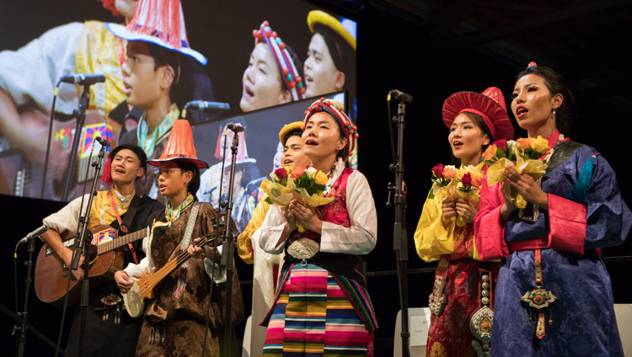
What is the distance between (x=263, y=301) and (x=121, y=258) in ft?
3.70

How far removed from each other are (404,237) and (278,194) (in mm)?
639

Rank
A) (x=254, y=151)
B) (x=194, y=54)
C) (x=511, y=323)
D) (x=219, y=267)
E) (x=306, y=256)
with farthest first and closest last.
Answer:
(x=194, y=54)
(x=254, y=151)
(x=219, y=267)
(x=306, y=256)
(x=511, y=323)

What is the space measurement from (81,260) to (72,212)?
445 millimetres

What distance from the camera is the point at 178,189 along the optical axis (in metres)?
4.17

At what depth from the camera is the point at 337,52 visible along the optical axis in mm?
6977

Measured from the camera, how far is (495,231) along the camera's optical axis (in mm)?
2480

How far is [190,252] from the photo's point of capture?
3.66 metres

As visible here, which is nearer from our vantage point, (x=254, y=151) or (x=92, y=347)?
(x=92, y=347)

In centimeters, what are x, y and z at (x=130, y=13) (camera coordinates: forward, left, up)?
(613, 185, 164)

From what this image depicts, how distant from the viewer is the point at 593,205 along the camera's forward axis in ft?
7.61

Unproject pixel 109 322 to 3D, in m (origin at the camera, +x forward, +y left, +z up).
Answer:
(4.14, 1.39, -0.97)

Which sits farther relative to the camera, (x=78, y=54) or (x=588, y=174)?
(x=78, y=54)

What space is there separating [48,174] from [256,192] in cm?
191

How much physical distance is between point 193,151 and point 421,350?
6.66 feet

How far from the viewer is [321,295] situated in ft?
8.95

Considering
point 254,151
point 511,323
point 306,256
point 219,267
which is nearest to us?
point 511,323

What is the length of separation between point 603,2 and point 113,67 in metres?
5.46

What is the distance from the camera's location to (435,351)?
281 cm

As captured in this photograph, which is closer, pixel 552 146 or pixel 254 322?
pixel 552 146

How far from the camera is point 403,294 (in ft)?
7.99

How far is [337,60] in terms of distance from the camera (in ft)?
22.8

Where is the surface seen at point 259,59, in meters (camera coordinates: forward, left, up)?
(6.74, 0.62, 1.31)
